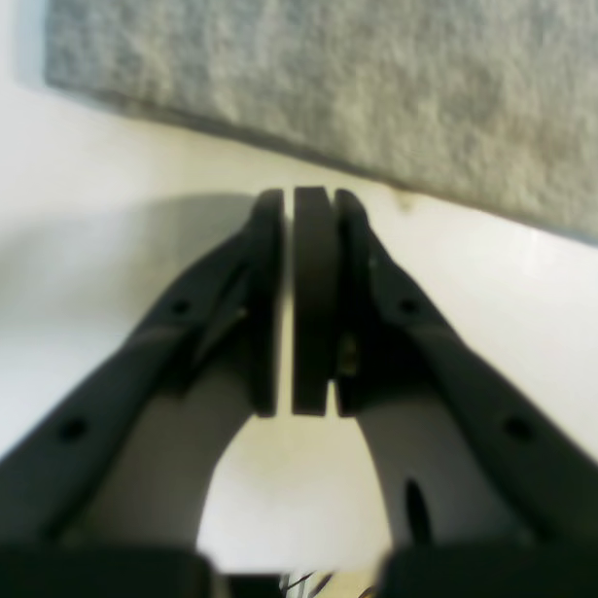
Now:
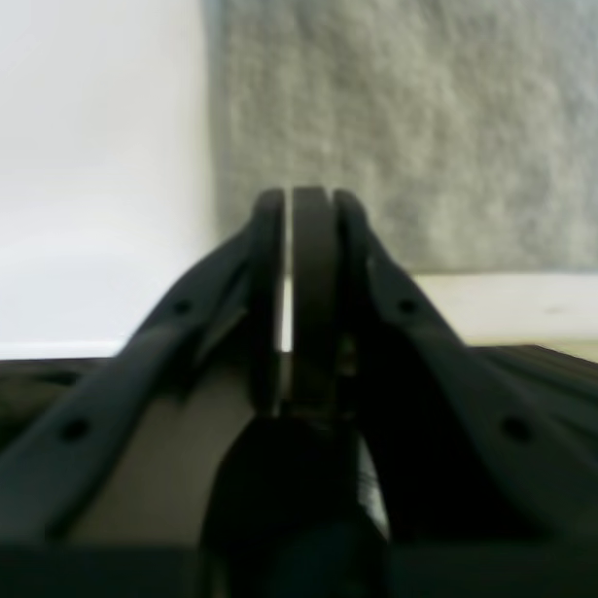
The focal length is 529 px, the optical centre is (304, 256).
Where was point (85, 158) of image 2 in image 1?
[69, 291]
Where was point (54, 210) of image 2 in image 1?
[10, 356]
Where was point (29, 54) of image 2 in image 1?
[24, 142]
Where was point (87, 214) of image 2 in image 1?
[54, 368]
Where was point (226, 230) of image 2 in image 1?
hidden
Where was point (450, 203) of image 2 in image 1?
hidden
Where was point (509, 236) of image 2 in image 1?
hidden
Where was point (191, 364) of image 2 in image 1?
on the gripper
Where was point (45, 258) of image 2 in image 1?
out of view
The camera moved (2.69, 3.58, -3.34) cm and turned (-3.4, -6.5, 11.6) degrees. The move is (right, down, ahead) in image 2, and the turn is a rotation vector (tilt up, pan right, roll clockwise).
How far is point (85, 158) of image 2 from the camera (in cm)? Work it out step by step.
In image 1: (69, 291)
Lens distortion: small
Without the rotation = (69, 291) rotated by (3.4, 6.5, -11.6) degrees = (146, 297)
Shift in y = 297 - 158 = 139 px
Pixels from centre = 297 - 256 = 41 px
Depth = (focal length * move down - pixels from centre * move ahead) / shift = (529 * 3.58 - 41 * (-3.34)) / 139 = (1893.82 - (-136.94)) / 139 = 2030.76 / 139 = 14.6 cm
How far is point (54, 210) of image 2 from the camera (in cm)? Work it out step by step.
In image 1: (10, 356)
Lens distortion: small
Without the rotation = (10, 356) rotated by (3.4, 6.5, -11.6) degrees = (108, 367)
Shift in y = 367 - 210 = 157 px
Pixels from centre = 367 - 256 = 111 px
Depth = (focal length * move down - pixels from centre * move ahead) / shift = (529 * 3.58 - 111 * (-3.34)) / 157 = (1893.82 - (-370.74)) / 157 = 2264.56 / 157 = 14.4 cm
